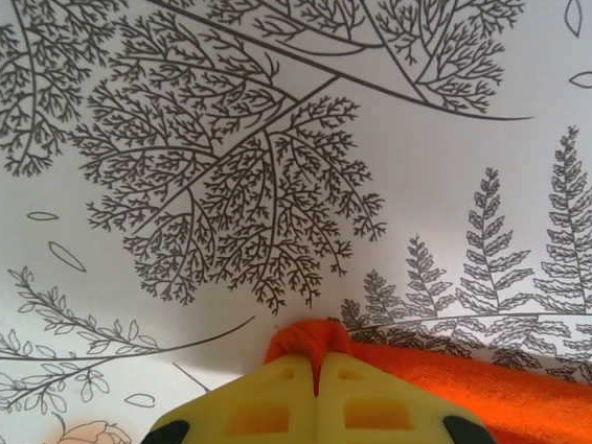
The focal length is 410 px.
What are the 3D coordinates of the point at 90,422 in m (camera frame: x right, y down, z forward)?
(-0.050, 0.049, 0.100)

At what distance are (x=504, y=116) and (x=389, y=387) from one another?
5.7cm

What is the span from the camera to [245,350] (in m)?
0.095

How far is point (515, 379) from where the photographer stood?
0.315 feet

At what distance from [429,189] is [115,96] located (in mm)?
65

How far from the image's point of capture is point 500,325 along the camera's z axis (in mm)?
95

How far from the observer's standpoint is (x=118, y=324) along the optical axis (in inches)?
3.64

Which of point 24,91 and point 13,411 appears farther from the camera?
point 13,411

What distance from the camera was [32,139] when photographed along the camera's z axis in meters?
0.080

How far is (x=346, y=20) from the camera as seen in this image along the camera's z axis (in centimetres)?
7.5

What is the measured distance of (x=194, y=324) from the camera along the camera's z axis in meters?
0.093

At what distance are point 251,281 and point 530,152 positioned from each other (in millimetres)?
65

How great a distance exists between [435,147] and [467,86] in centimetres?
1.3

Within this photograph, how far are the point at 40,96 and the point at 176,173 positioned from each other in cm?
2.9

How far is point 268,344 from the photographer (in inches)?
3.73

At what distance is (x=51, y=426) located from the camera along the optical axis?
3.96 inches

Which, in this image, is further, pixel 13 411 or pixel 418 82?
pixel 13 411

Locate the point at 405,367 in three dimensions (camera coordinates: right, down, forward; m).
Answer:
(0.025, 0.034, 0.093)

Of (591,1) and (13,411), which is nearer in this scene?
(591,1)

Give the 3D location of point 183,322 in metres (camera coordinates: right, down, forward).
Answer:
(-0.025, 0.023, 0.093)

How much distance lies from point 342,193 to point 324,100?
0.062 feet
